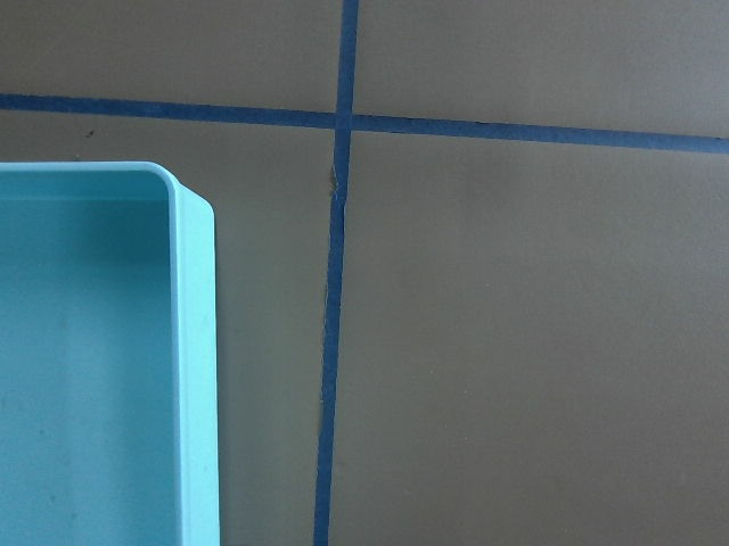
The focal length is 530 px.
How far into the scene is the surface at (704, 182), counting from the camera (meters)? around 0.353m
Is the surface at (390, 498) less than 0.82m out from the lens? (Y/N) Y
